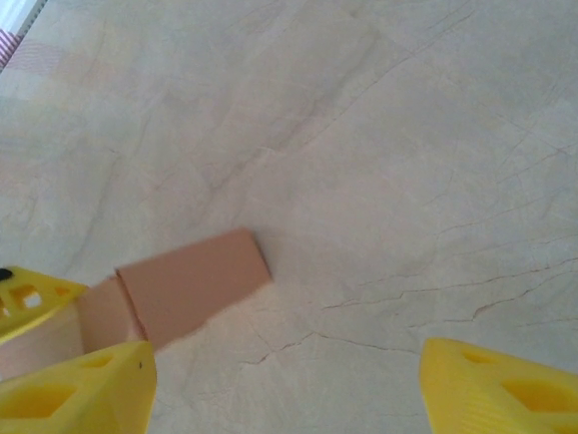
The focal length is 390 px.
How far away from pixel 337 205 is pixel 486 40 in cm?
10.8

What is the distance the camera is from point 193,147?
0.306m

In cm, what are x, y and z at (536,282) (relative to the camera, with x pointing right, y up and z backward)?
(10.5, -2.8, -16.8)

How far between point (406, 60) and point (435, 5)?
2.9 centimetres

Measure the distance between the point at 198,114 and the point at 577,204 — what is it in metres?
0.247

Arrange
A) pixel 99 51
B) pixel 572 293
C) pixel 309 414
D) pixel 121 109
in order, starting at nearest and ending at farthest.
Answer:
pixel 572 293, pixel 309 414, pixel 121 109, pixel 99 51

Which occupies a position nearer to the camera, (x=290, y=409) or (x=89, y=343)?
(x=89, y=343)

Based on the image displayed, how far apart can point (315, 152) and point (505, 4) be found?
0.383 ft

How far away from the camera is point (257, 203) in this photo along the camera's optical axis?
264mm

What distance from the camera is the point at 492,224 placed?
178 mm

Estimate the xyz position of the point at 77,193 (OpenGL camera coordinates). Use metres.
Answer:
(-0.232, 0.025, -0.424)

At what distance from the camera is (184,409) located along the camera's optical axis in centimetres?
30.5

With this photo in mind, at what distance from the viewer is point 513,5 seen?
0.572 feet

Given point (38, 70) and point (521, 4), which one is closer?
point (521, 4)

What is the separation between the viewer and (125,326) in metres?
0.173

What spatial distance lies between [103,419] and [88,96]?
424 millimetres

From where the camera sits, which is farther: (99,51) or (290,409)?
(99,51)

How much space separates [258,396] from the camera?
0.850ft

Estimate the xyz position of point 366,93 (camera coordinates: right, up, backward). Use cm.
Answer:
(4.3, 6.8, -21.7)

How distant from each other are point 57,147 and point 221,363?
0.346 m

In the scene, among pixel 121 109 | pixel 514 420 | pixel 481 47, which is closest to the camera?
pixel 514 420

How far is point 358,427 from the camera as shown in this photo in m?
0.215

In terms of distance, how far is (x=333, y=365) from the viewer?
22.6 cm
